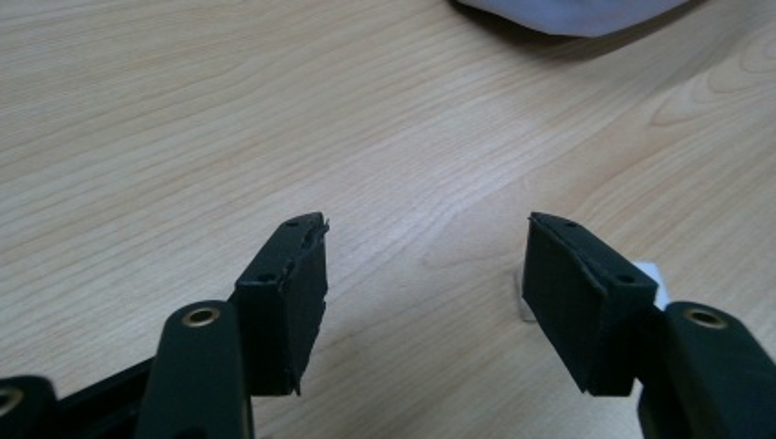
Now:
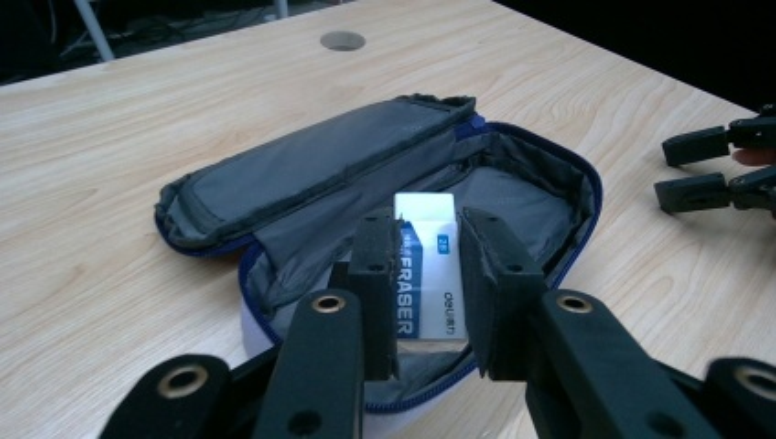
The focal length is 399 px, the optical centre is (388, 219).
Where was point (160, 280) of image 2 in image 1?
out of view
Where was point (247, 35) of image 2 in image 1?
out of view
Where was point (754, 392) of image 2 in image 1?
on the gripper
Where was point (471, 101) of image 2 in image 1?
out of view
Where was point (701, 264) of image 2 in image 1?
out of view
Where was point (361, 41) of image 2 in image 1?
out of view
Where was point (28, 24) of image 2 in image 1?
out of view
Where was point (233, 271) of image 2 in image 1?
out of view
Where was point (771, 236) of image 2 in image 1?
out of view
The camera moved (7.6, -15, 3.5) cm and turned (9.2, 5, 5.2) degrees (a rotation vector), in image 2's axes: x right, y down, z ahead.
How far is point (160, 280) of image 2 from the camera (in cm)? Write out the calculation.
Match in image 1: out of view, so can't triangulate
Estimated depth ≈ 22.6 cm
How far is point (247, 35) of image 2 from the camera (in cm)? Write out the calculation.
Match in image 1: out of view, so can't triangulate
Estimated depth ≈ 43.8 cm
